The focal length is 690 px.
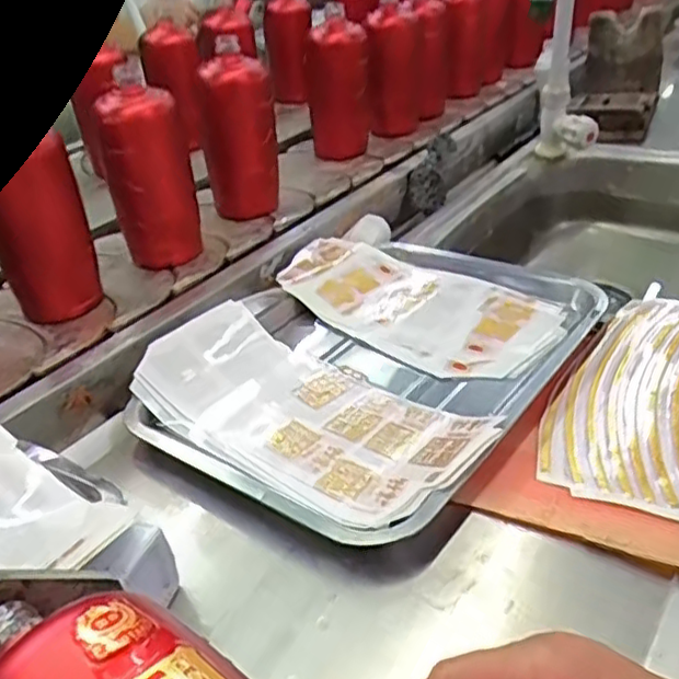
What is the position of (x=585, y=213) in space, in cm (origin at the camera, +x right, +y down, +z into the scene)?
(37.1, -19.1, 105.0)

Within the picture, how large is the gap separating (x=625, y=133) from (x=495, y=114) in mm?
194

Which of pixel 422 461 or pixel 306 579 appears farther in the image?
pixel 422 461

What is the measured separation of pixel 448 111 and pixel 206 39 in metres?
0.522

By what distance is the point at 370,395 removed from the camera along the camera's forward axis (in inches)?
20.83

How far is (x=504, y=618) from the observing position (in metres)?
0.366

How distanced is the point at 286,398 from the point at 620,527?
256 millimetres

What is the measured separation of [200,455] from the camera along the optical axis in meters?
0.473

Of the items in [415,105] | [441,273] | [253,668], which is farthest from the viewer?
[415,105]

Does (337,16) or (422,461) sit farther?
(337,16)

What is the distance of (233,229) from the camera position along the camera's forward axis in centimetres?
79.3

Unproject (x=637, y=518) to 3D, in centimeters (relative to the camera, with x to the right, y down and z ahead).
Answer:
(17.1, 10.3, 39.8)

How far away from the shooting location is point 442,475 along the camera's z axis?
1.403 feet

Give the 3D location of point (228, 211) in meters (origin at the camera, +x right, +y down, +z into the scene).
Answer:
(-0.133, -0.152, 0.829)

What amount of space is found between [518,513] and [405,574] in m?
0.079

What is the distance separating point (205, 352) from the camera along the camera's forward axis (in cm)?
57.9

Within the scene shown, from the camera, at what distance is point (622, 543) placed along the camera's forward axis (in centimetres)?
38.4

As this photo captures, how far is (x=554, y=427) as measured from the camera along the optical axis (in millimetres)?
474

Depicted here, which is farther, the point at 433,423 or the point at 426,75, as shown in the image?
the point at 426,75

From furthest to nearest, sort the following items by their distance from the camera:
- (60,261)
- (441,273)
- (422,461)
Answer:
(441,273) > (60,261) > (422,461)

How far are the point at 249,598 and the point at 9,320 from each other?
1.304ft

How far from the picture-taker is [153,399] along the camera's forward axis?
53.6 centimetres

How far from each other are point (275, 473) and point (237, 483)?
3.0cm
